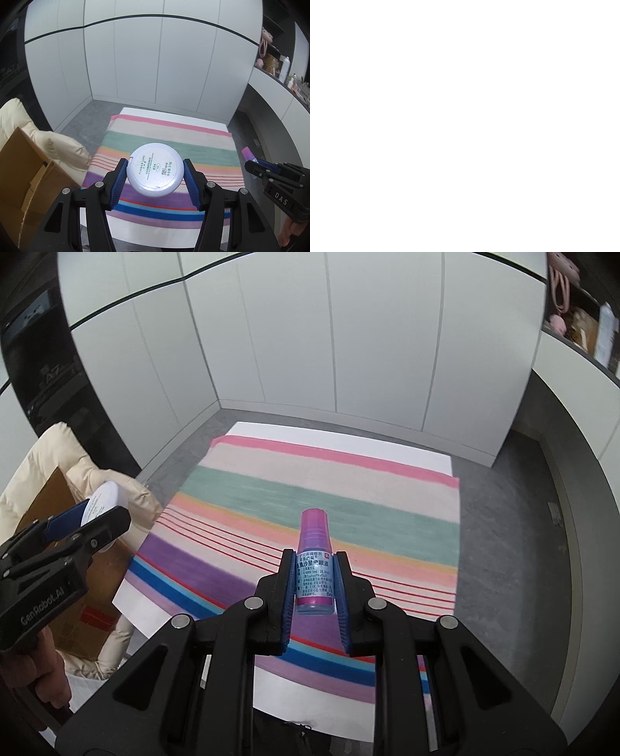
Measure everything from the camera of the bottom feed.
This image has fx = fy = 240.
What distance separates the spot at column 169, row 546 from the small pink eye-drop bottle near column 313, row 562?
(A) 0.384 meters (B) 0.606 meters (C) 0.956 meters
A
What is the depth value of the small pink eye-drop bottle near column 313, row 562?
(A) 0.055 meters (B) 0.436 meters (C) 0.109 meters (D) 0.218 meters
C
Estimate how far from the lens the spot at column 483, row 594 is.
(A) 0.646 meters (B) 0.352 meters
A
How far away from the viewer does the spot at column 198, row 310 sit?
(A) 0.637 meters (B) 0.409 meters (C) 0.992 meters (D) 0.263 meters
C
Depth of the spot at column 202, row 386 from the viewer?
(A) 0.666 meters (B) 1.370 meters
B
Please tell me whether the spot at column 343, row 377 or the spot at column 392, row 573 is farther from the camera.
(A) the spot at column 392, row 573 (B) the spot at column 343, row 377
B
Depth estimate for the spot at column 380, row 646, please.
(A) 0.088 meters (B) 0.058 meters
B
